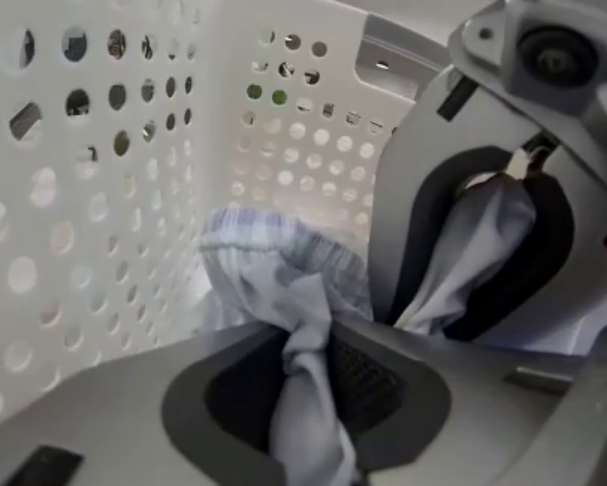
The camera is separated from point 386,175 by 3.3 in.
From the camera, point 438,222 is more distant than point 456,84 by 1.3 in.
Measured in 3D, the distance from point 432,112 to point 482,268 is 2.4 in.
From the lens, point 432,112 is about 2.5 in away.
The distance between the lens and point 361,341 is 3.3 in.
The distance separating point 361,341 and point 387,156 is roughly 2.8 in.
